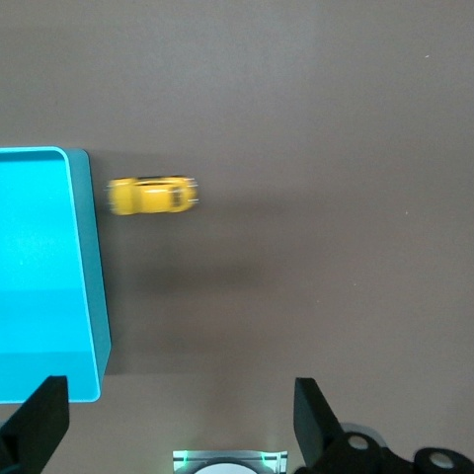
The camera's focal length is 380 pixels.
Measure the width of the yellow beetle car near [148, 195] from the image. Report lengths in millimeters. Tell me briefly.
The yellow beetle car near [148, 195] is roughly 45mm across.

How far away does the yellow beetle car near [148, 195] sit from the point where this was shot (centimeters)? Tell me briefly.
Relative to the camera, the yellow beetle car near [148, 195] sits at a depth of 46.5cm.

